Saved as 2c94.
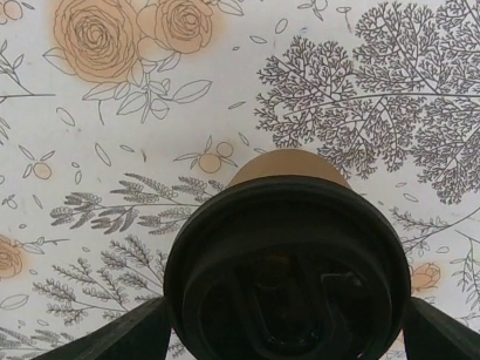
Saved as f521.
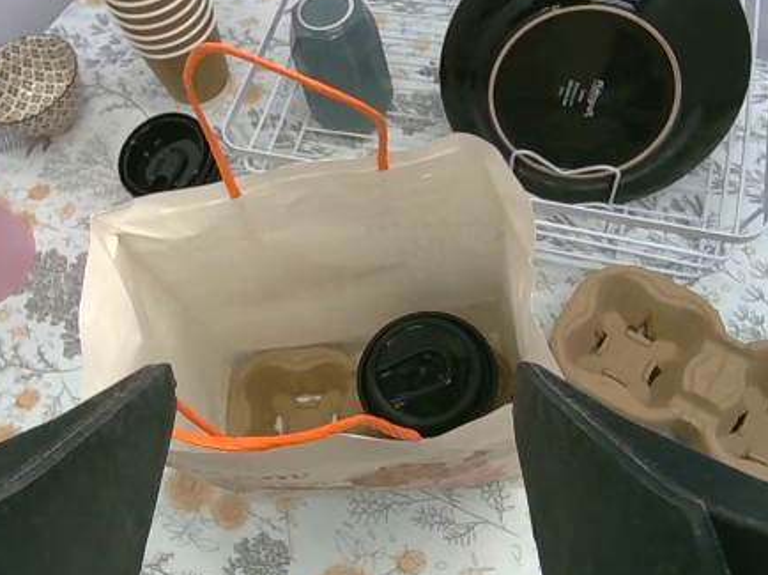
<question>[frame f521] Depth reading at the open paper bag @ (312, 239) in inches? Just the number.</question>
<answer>15.3</answer>
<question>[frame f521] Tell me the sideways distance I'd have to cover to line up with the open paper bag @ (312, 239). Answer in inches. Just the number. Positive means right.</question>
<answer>-0.8</answer>
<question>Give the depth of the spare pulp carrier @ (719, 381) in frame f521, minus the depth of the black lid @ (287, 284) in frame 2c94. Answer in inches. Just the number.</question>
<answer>12.1</answer>
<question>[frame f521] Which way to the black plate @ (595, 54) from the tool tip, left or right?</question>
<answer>right</answer>
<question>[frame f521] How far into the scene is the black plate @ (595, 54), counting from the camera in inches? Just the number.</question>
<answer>19.1</answer>
